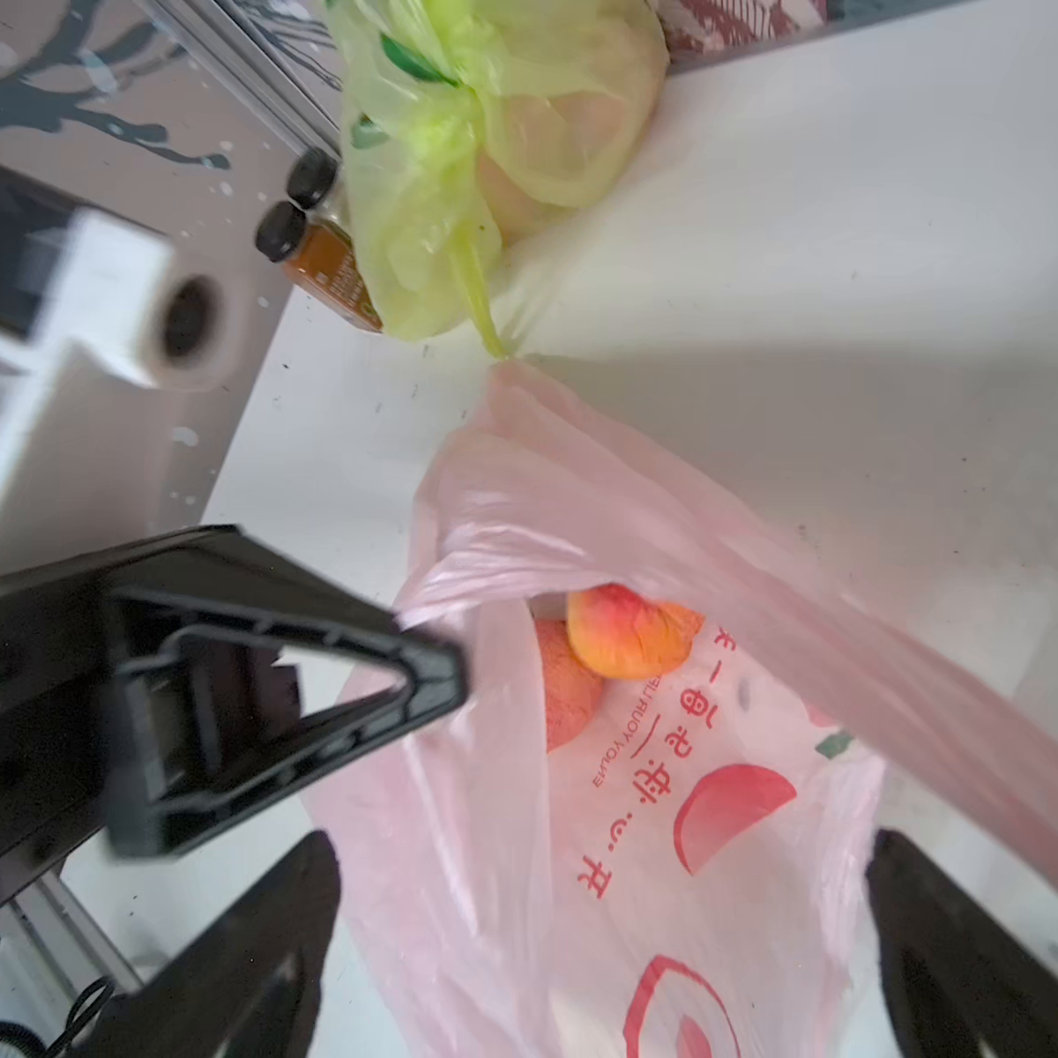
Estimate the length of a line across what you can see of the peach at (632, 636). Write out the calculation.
True size ≈ 6.1 cm
Opposite edges: (568, 615), (688, 656)
Size in pixels = √((688 - 568)² + (656 - 615)²) = 127 px
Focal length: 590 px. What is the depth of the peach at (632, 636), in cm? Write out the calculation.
Distance from the camera = focal length · true size / size in pixels = 590 · 6.1 / 127 = 28.3 cm
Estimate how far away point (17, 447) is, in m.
0.13
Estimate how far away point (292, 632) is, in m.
0.14
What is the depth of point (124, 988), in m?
0.44
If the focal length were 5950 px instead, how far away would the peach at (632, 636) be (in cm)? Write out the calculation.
Distance from the camera = focal length · true size / size in pixels = 5950 · 6.1 / 127 = 285.8 cm
